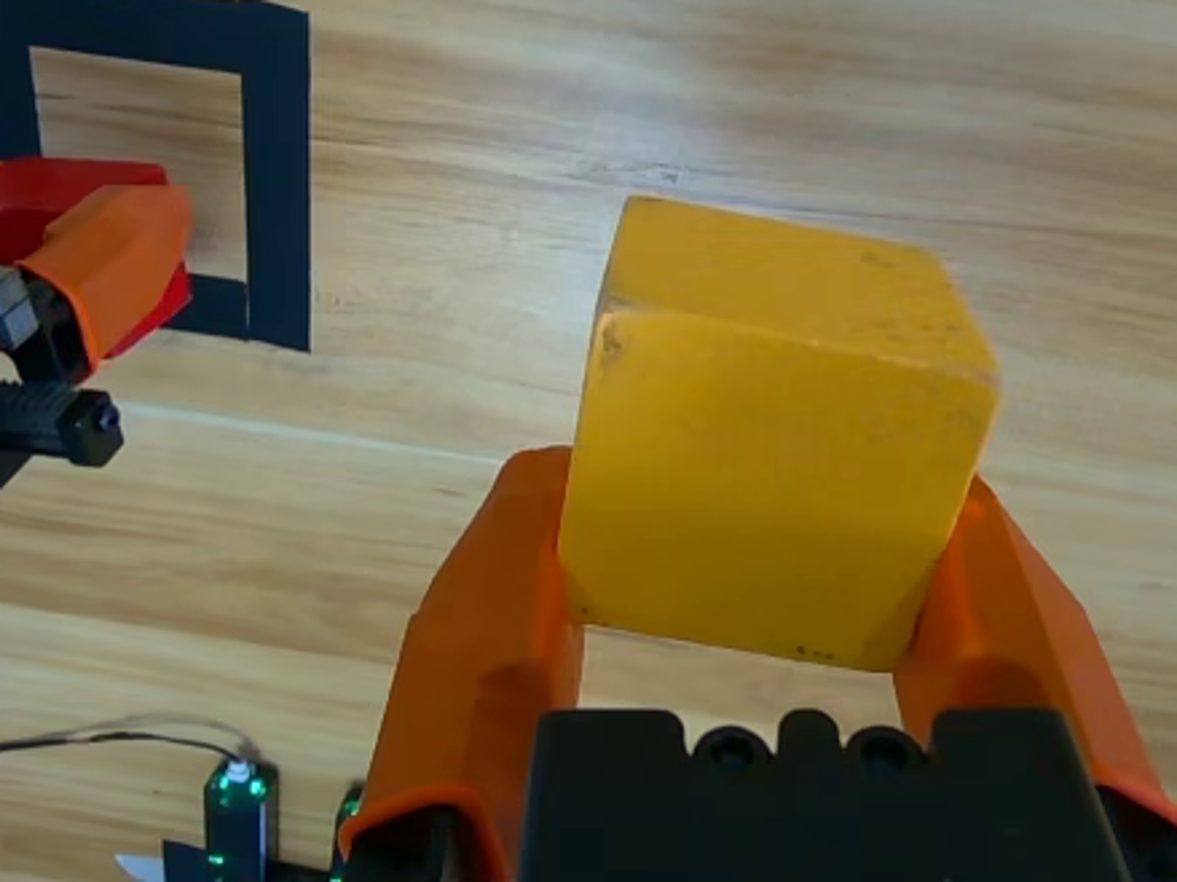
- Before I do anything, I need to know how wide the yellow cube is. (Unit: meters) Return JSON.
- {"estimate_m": 0.042}
